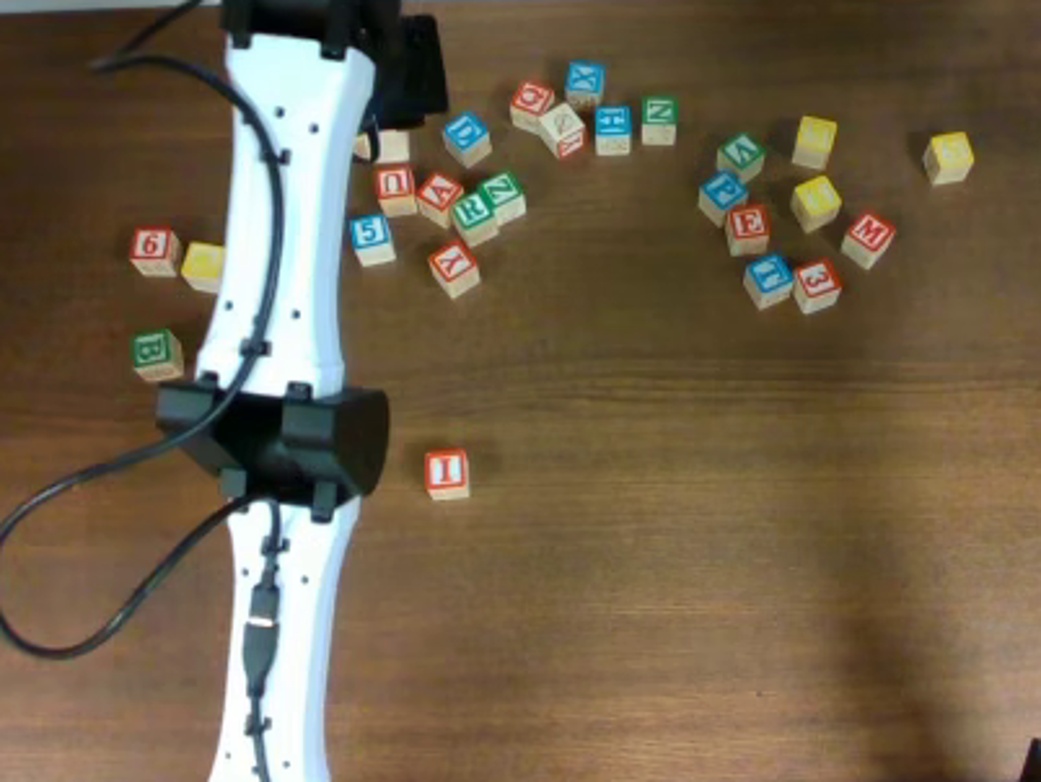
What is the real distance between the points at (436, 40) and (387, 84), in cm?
7.0
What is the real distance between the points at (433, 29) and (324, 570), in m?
0.350
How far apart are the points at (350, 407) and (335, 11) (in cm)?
19.8
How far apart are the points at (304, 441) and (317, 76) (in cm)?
18.1
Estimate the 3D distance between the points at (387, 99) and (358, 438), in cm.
23.2
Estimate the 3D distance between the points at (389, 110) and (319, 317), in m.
0.212
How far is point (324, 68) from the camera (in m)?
0.581
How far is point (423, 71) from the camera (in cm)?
76.5
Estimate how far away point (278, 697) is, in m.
0.667
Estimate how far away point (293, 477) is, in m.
0.660
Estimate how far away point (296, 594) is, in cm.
66.2
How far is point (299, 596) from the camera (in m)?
0.662
